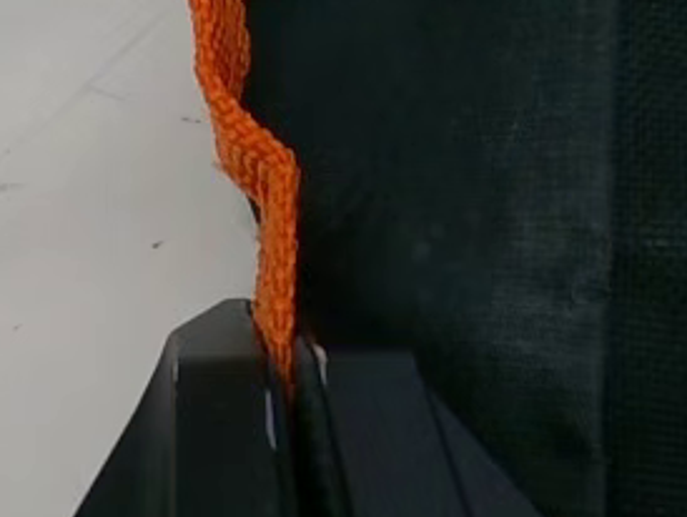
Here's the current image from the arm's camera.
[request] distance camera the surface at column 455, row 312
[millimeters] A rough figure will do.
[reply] I'd say 100 mm.
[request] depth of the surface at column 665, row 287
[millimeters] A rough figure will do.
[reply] Roughly 99 mm.
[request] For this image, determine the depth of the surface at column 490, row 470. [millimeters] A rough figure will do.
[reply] Somewhere near 72 mm.
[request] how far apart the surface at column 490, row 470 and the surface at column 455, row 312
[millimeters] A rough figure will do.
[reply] Roughly 30 mm.
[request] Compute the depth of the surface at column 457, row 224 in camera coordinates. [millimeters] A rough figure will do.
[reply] That's 105 mm.
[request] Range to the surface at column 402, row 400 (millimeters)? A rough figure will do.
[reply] Looks like 76 mm.
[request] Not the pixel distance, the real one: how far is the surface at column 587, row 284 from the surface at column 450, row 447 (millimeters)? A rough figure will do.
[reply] ~33 mm
